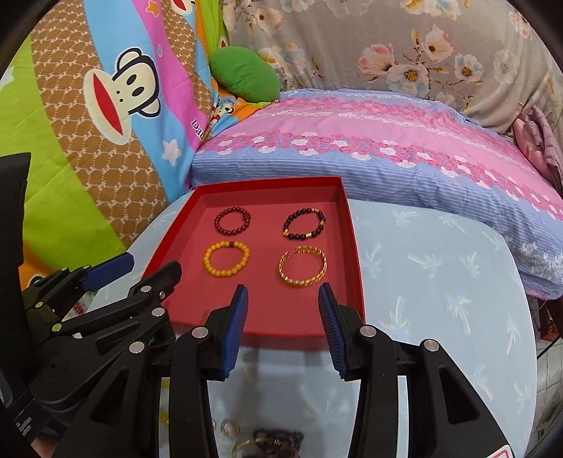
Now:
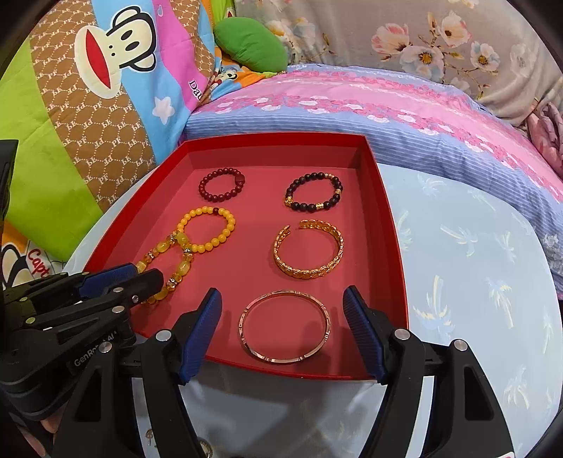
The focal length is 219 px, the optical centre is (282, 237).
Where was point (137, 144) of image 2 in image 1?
[152, 187]
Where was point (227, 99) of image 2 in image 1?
[226, 137]
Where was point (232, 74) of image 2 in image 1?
[229, 108]
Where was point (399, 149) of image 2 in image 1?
[379, 184]
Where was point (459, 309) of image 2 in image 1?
[417, 320]
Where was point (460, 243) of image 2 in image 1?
[424, 267]
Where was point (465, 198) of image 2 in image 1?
[435, 225]
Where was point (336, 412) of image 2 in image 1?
[323, 393]
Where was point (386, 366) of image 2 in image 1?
on the gripper
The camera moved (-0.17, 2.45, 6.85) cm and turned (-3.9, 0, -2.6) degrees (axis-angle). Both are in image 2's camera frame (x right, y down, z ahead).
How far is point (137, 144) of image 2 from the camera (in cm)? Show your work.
Match in image 1: (152, 187)
Lens distortion: too large to triangulate
Depth by eye ~ 28.9 cm
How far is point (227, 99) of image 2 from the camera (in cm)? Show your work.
Match in image 1: (226, 137)
Lens distortion: too large to triangulate
Depth by eye ~ 45.3 cm
